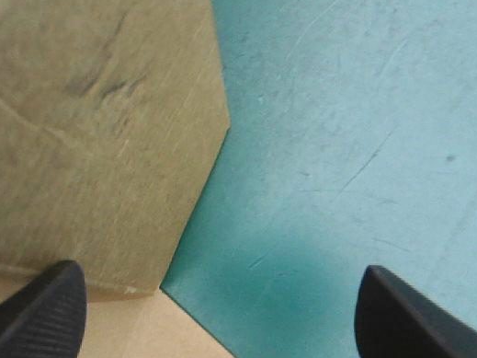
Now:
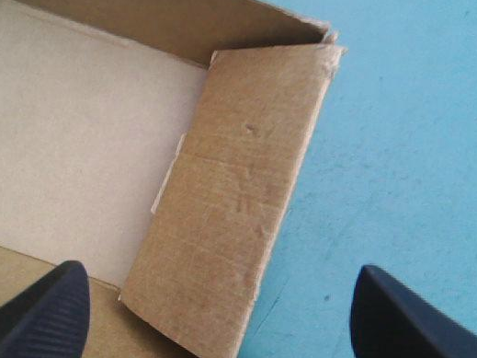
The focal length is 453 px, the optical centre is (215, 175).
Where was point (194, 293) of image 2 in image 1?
moved
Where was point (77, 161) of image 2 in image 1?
out of view
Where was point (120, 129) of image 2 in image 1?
out of view
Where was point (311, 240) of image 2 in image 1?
[433, 81]
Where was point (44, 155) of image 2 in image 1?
out of view
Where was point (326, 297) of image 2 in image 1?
[449, 157]
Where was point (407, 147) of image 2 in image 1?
out of view
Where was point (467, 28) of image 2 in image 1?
out of view
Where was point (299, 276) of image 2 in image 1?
[411, 126]
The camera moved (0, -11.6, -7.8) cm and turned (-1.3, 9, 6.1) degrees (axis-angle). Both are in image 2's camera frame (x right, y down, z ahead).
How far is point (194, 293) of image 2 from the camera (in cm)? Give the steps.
Same point in image 1: it moved, so can't triangulate
Depth ≈ 23.9 cm
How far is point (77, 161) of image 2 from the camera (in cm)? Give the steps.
Same point in image 1: out of view, so can't triangulate
Depth ≈ 34.1 cm
